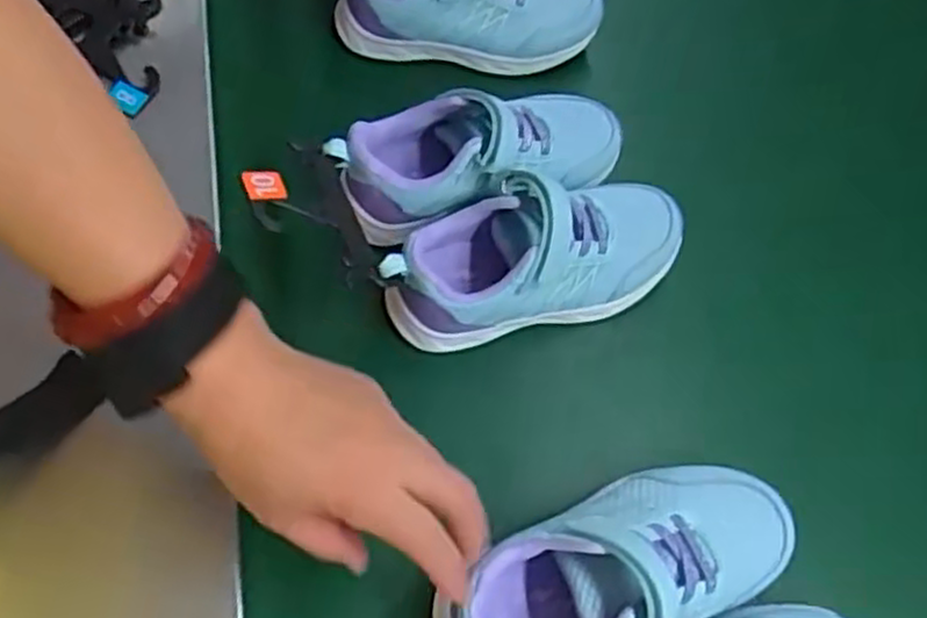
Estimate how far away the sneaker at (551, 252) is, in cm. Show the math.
Opposite edges: (384, 289), (684, 223)
True span across the line of sight ≈ 17.9 cm
Apparent span = √((684 − 384)² + (289 − 223)²) = 307 px
Focal length ≈ 840 px
Distance = focal length × true span / apparent span = 840 × 17.9 / 307 = 49.0 cm
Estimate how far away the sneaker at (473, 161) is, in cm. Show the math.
Opposite edges: (344, 191), (612, 112)
True span across the line of sight ≈ 17.5 cm
Apparent span = √((612 − 344)² + (191 − 112)²) = 279 px
Distance = focal length × true span / apparent span = 840 × 17.5 / 279 = 52.7 cm
